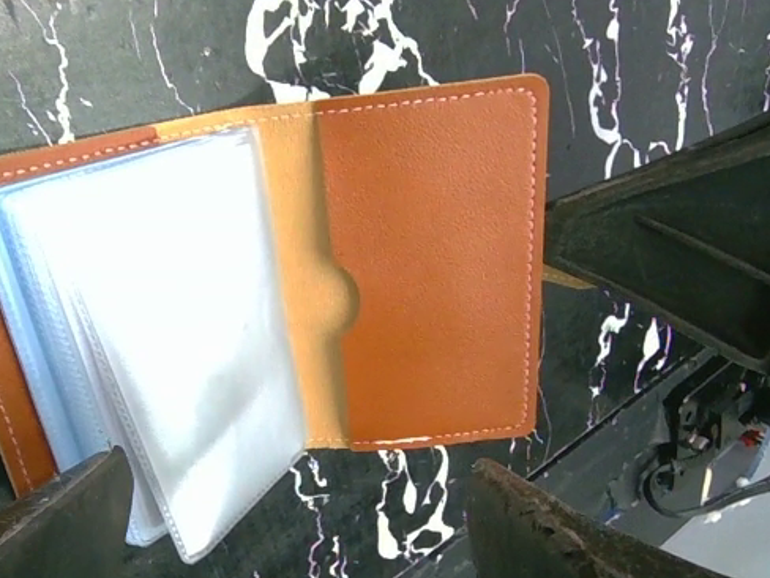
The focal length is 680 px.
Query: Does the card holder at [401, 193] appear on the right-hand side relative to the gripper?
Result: yes
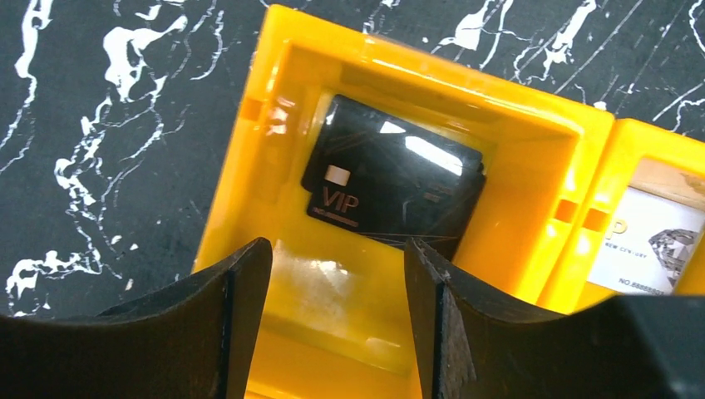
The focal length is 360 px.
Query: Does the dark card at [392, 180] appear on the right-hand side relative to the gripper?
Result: yes
